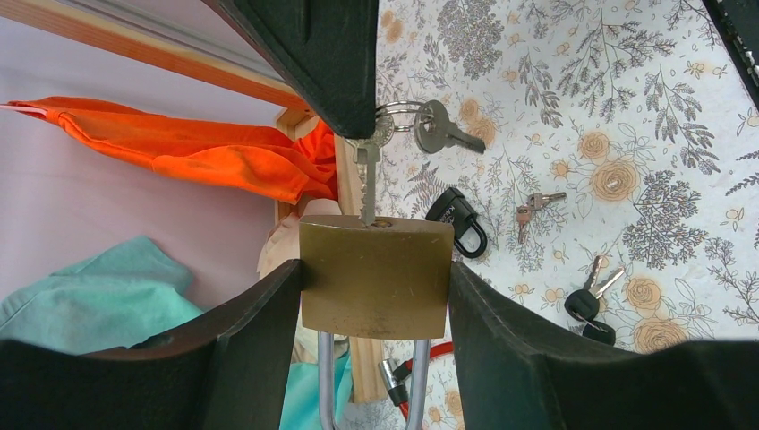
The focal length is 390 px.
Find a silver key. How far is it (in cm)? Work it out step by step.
Position in the image: (441, 134)
Endpoints: (431, 153), (456, 125)
Span in pixels = sqrt((456 - 431)^2 + (153 - 125)^2) = 38 px
True span: about 1.5 cm
Depth = focal length * true span / span in pixels = 390 * 1.5 / 38 = 15.4 cm
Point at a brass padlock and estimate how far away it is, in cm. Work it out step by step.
Position in the image: (378, 264)
Endpoints: (371, 337), (377, 219)
Span in pixels = sqrt((377 - 371)^2 + (337 - 219)^2) = 118 px
True span: about 4.5 cm
Depth = focal length * true span / span in pixels = 390 * 4.5 / 118 = 14.9 cm
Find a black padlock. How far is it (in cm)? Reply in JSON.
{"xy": [451, 210], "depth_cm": 47.5}
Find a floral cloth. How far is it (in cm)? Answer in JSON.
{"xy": [592, 84], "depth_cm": 39.0}
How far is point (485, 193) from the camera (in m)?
0.471
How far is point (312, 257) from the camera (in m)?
0.142
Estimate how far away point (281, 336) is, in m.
0.113
